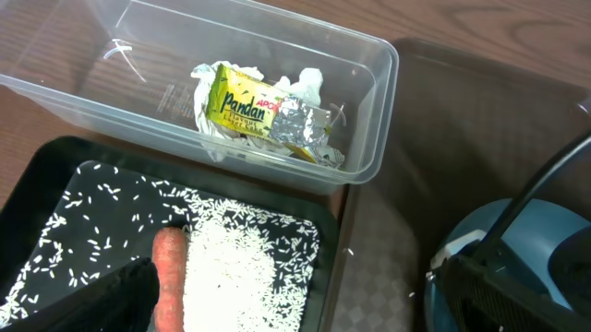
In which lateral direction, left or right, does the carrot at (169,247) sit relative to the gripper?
Left
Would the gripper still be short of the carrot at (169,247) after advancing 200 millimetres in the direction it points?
No
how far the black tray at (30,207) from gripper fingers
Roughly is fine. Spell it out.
Two hundred eighty-two millimetres
